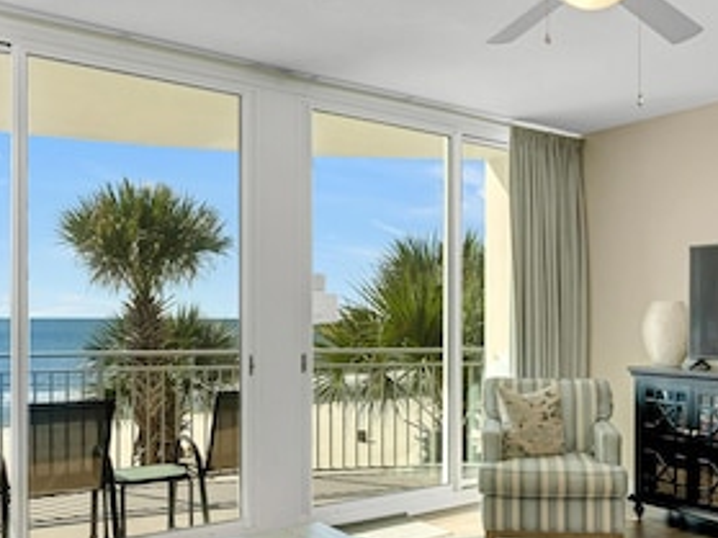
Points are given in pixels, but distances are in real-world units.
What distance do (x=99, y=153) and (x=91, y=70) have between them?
0.57 m

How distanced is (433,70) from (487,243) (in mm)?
1637

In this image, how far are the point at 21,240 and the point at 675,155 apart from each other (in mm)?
3814

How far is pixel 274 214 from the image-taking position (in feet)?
14.2

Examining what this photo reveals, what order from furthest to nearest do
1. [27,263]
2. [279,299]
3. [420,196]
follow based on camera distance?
[420,196] > [279,299] > [27,263]

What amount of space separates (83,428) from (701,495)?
334 cm

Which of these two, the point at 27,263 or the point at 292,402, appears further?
the point at 292,402

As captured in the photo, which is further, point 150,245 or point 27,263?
point 150,245

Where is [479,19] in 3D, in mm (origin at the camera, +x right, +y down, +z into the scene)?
(548, -1090, 3472)

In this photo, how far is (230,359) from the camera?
14.3ft

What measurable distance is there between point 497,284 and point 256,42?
2.49 meters

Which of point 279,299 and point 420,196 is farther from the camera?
point 420,196

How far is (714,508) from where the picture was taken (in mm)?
4040

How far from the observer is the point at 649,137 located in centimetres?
510

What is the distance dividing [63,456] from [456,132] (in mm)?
3012

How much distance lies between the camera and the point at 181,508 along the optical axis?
4.50m

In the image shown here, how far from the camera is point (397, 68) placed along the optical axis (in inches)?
167

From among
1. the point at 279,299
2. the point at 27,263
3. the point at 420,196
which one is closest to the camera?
the point at 27,263

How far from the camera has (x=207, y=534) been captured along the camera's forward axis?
4059mm

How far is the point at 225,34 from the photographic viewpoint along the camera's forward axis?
12.6 feet

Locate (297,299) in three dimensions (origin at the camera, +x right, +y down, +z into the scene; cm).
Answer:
(-33, 18, 437)

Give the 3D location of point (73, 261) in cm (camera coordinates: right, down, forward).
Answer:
(-143, -2, 413)

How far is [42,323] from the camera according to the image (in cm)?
379
